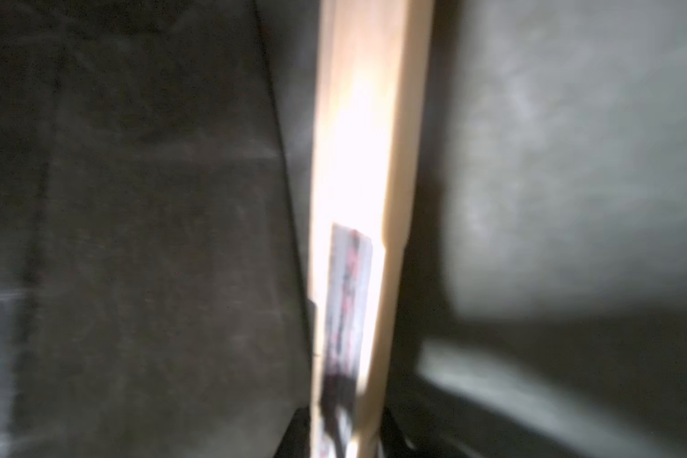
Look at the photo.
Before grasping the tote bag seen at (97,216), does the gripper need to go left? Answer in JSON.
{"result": true}
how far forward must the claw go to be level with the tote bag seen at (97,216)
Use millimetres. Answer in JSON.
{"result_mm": 42}
